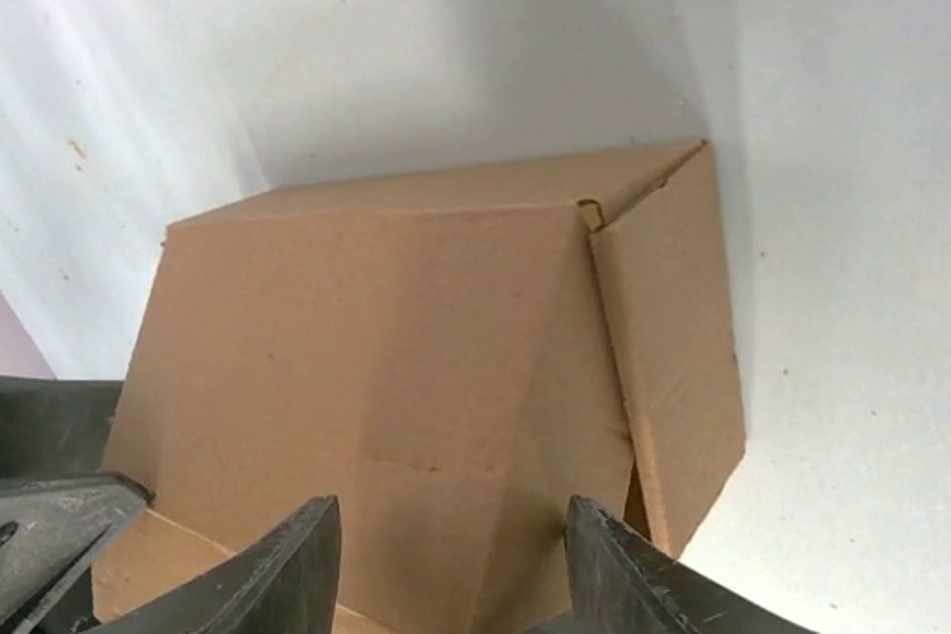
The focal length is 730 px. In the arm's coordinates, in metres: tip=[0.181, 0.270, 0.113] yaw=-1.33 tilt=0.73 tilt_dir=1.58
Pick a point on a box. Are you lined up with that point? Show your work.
Box: at (455, 351)
Going straight down, the gripper lands at: (457, 484)
Gap right in the image ≈ -0.018 m
Gap up in the image ≈ 0.014 m
Image right, in the arm's axes = (cos(yaw), sin(yaw)) = (cos(-1.33), sin(-1.33)) = (0.238, -0.971)
Image up, in the arm's axes = (-sin(yaw), cos(yaw)) = (0.971, 0.238)
Move = gap right * image right + gap up * image up = -0.018 * (0.238, -0.971) + 0.014 * (0.971, 0.238) = (0.009, 0.021) m
New position = tip + move = (0.181, 0.270) + (0.009, 0.021) = (0.190, 0.291) m
Length of the move = sqrt(0.009^2 + 0.021^2) = 0.023 m
Lined up (within 0.02 m)? 0.023 >= 0.02, so no
